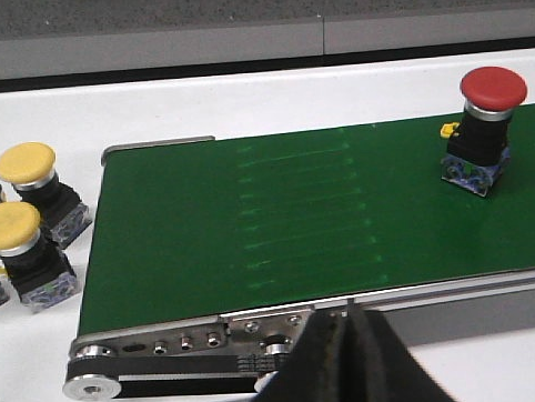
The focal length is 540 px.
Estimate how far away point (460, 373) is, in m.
0.356
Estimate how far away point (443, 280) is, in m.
0.319
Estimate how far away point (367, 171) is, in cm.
37.8
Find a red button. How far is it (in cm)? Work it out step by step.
Location: (493, 88)
Edges: (461, 88), (526, 88)
Apparent size = 526 - 461 = 65 px
Physical size ~ 3.7 cm
Distance from the camera = focal length * physical size / apparent size = 540 * 3.7 / 65 = 30.7 cm
